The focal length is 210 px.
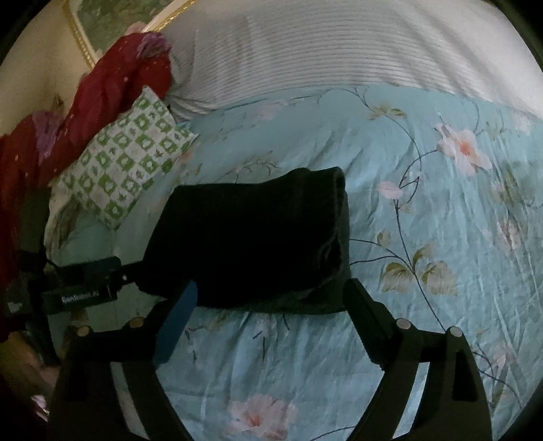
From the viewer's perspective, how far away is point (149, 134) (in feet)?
1.37

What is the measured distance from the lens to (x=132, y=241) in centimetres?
34.1

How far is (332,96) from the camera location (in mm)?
335

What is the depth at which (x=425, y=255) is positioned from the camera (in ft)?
0.53

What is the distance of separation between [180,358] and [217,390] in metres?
0.06

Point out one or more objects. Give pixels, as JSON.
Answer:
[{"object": "pants", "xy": [258, 237]}, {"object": "red cloth", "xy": [112, 81]}]

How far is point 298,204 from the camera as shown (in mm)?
159

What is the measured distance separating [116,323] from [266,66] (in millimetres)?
546

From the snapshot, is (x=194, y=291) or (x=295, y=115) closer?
(x=194, y=291)

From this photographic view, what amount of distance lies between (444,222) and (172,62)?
0.67 m

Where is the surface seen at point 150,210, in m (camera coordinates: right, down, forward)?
(-0.242, -0.030, 0.373)

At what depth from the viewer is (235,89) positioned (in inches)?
17.11

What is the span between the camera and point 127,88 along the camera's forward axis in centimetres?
35.1

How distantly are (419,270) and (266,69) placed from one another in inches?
18.39

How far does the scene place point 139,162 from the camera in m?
0.41

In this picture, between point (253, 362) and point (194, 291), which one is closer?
point (194, 291)

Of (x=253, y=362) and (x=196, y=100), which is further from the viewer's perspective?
(x=196, y=100)

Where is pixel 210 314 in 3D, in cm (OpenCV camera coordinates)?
(-6.5, 9.6, 20.5)
